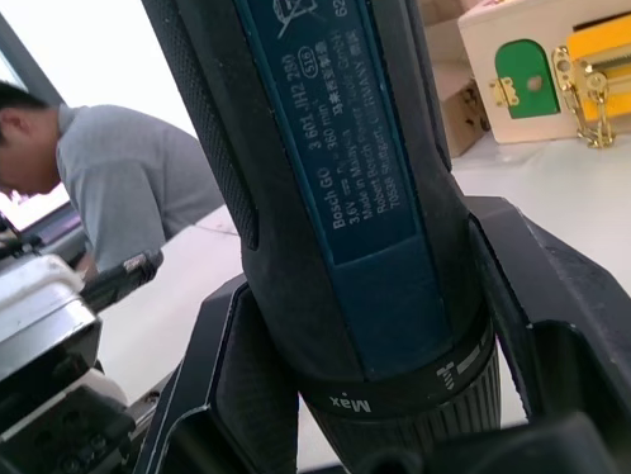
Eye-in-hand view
Prompt: Give the depth of point (313, 212) relative to the camera. [inches]
Response: 2.5 inches

Prompt: Say whether point (37, 294) is located less than 2.2 inches from the camera that shot this.
Response: no

Prompt: State how much farther from the camera point (470, 29) is than point (231, 408). [inches]
Response: 13.4 inches

Prompt: Point (274, 137) is how far from the camera in inches?
Response: 2.4 inches

Prompt: Along the viewing direction, how far away is point (309, 240) in inches?
Response: 2.5 inches

Prompt: If I'm looking through this camera, how far away is point (229, 435) in inches?
Response: 2.4 inches

Prompt: From point (229, 435), how far is point (313, 212) in inches?
Response: 1.2 inches

